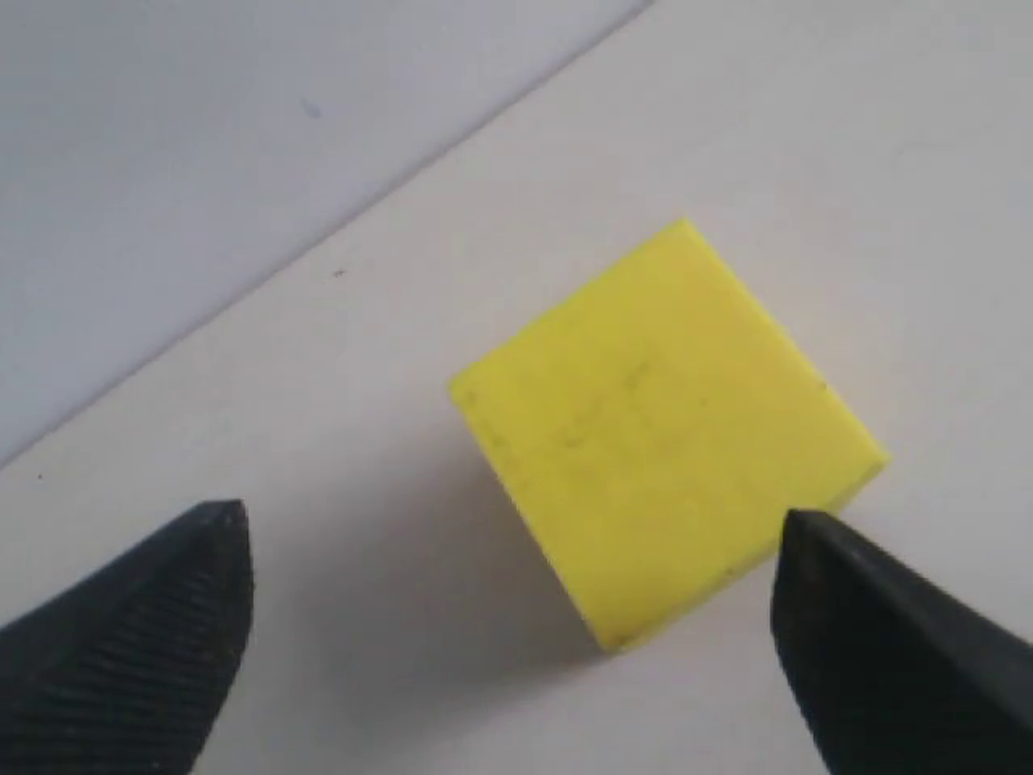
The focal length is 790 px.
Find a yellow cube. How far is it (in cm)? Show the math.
Location: (654, 423)
Opposite edges: (571, 298), (753, 564)
Apparent span = sqrt((753 - 571)^2 + (564 - 298)^2) = 322 px
Actual span ≈ 6.0 cm
Distance = focal length * actual span / apparent span = 790 * 6.0 / 322 = 14.7 cm
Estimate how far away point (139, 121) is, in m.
0.179
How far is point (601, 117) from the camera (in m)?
0.239
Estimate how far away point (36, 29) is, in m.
0.150
